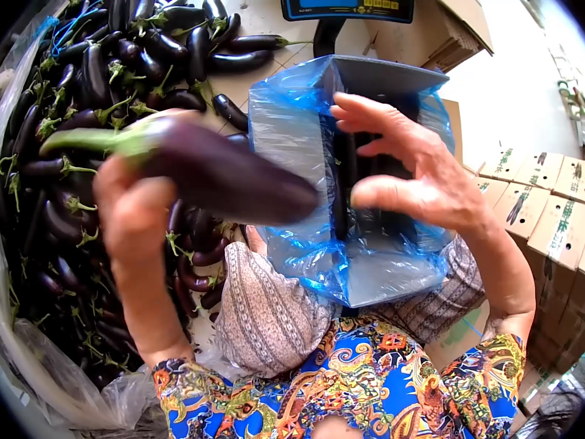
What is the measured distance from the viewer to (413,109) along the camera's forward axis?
31.6 cm

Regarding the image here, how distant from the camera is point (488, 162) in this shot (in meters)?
0.649

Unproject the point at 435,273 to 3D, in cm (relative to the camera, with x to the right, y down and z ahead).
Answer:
(21.7, 8.2, 28.3)

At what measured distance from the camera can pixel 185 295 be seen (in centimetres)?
64.1

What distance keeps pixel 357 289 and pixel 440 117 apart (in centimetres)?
32.5

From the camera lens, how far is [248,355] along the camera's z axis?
0.198 m

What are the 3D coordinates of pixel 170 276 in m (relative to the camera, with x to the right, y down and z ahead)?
(-0.397, 0.186, 0.636)

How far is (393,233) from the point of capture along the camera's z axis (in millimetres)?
443

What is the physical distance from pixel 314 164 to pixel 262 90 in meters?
0.129

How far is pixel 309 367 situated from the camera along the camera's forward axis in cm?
26.6

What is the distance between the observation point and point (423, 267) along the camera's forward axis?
1.018ft

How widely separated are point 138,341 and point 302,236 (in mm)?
291

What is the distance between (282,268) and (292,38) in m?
0.914

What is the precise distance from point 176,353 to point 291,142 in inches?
13.83

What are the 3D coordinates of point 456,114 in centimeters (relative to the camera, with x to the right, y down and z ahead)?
(30.2, -19.6, 29.8)

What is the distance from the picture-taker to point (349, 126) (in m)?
0.205

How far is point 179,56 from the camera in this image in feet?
1.266
